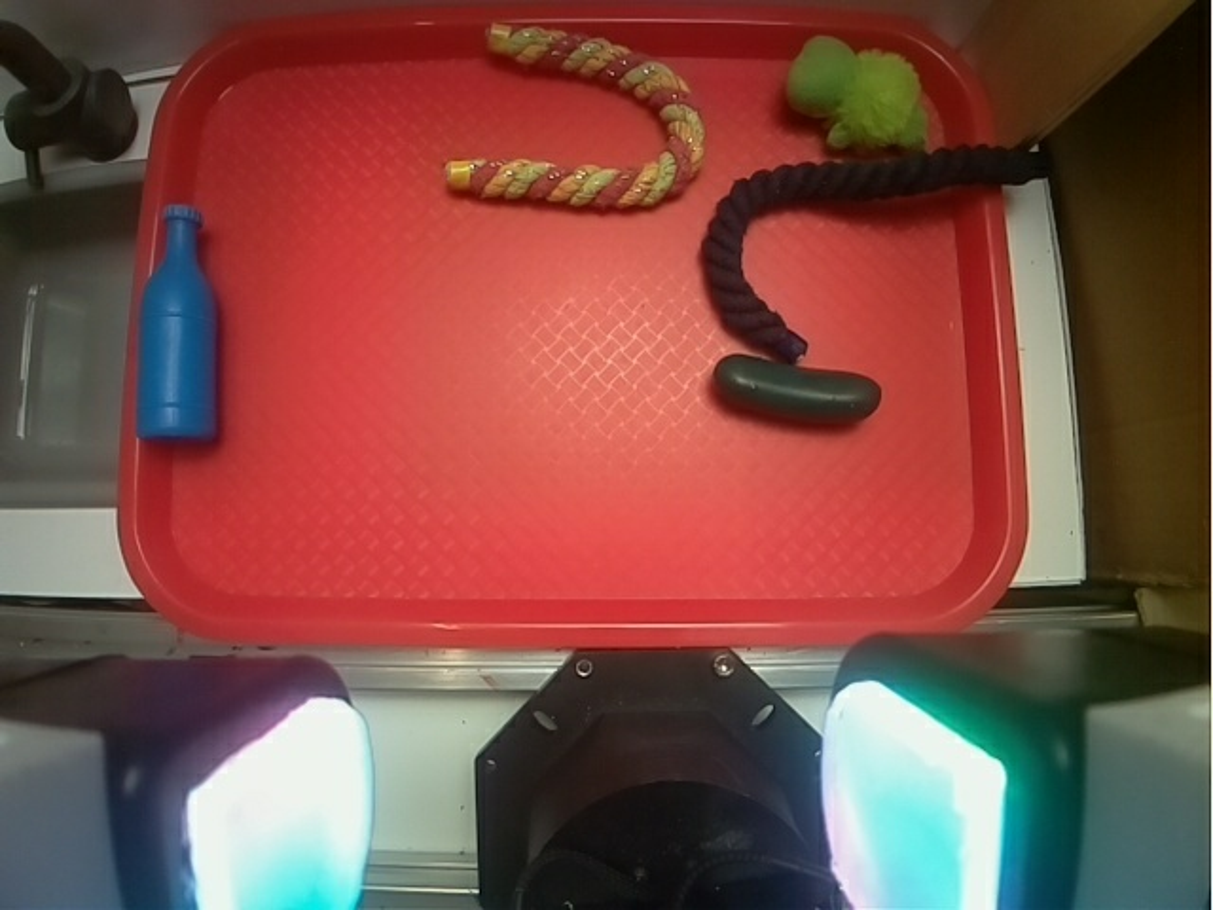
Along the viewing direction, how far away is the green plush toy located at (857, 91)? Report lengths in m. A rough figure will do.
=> 0.27
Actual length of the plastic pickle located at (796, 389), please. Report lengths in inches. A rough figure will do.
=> 3
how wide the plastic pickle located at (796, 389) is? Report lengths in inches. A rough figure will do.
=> 1
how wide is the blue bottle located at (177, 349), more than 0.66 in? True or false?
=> true
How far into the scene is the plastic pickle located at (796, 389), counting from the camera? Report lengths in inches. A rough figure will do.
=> 11
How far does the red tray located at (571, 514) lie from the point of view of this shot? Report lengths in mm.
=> 289
